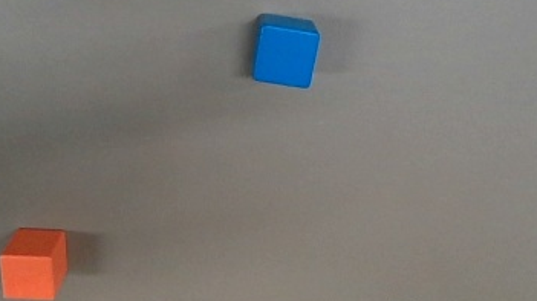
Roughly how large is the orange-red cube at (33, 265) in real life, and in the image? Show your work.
Real size: about 6.7 cm
Endpoints: (33, 229), (33, 298)
Size in pixels = 298 - 229 = 69 px
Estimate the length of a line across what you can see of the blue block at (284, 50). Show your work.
Real size: about 5.1 cm
Endpoints: (257, 47), (317, 55)
Size in pixels = sqrt((317 - 257)^2 + (55 - 47)^2) = 61 px
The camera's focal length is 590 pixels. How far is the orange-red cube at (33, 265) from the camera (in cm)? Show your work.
Distance = focal length * real size / size in pixels = 590 * 6.7 / 69 = 57.3 cm
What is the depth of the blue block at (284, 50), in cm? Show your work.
Distance = focal length * real size / size in pixels = 590 * 5.1 / 61 = 49.3 cm
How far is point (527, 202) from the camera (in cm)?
60.1
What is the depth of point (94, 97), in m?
0.558
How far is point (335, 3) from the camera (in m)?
0.530
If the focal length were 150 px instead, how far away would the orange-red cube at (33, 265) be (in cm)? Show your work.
Distance = focal length * real size / size in pixels = 150 * 6.7 / 69 = 14.6 cm
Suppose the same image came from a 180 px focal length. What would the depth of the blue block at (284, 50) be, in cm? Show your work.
Distance = focal length * real size / size in pixels = 180 * 5.1 / 61 = 15.0 cm
